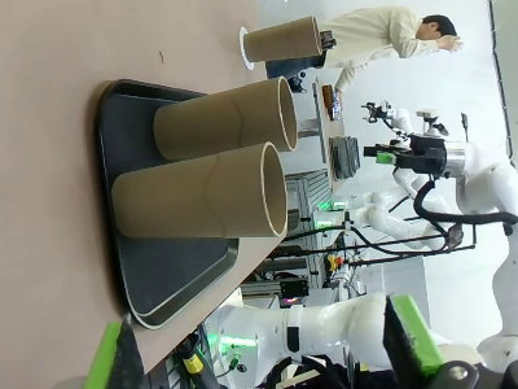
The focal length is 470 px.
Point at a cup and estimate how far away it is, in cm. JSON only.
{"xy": [227, 193], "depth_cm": 38.4}
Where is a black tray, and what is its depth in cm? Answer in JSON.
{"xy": [161, 274], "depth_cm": 50.8}
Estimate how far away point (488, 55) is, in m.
3.315
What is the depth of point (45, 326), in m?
0.316
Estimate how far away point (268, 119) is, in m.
0.480
